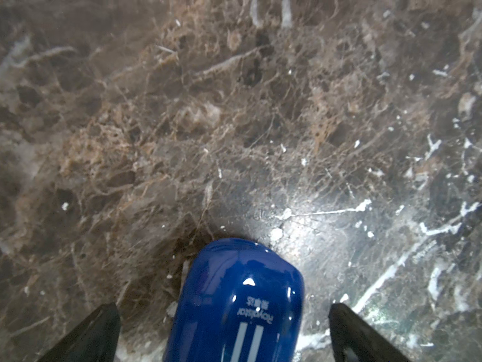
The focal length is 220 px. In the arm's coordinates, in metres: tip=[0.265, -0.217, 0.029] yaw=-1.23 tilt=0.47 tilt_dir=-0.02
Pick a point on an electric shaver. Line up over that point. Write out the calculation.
Electric shaver: pixel (236, 315)
Going straight down, the gripper lands at: (222, 314)
Gap right in the image ≈ 0.004 m
Gap up in the image ≈ 0.005 m
Image right, in the arm's axes = (cos(yaw), sin(yaw)) = (cos(-1.23), sin(-1.23)) = (0.334, -0.942)
Image up, in the arm's axes = (-sin(yaw), cos(yaw)) = (0.942, 0.334)
Move = gap right · image right + gap up · image up = 0.004 · (0.334, -0.942) + 0.005 · (0.942, 0.334) = (0.006, -0.002) m
New position = tip + move = (0.265, -0.217) + (0.006, -0.002) = (0.271, -0.219) m
Distance to move = √(0.006² + (-0.002)²) = 0.006 m
Lined up to begin with (within 0.02 m)? 0.006 < 0.02, so yes
